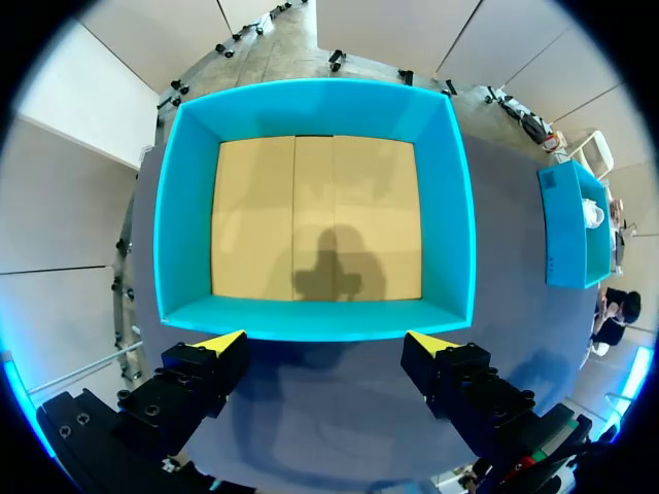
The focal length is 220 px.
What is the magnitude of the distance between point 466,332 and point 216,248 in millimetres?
491

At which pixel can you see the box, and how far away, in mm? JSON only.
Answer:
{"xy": [314, 320], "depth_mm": 246}

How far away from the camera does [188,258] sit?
0.271m

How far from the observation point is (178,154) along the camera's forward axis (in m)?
0.224

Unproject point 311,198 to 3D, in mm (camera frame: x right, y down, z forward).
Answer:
(-25, -86, 338)

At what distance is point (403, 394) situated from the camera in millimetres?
343

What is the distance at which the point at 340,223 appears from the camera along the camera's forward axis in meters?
0.338

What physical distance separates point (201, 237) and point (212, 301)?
0.102m

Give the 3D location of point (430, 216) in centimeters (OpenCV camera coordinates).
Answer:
(15.8, -5.5, 30.4)

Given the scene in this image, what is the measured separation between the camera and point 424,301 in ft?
1.057

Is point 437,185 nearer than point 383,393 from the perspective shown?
Yes

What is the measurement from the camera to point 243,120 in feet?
0.914

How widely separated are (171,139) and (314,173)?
22.9 centimetres

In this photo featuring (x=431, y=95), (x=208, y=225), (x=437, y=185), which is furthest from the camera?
(x=208, y=225)

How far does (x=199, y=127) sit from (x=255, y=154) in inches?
4.49

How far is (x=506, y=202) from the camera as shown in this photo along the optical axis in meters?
0.347

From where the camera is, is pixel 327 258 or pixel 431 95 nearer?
pixel 431 95

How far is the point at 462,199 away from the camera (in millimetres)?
213
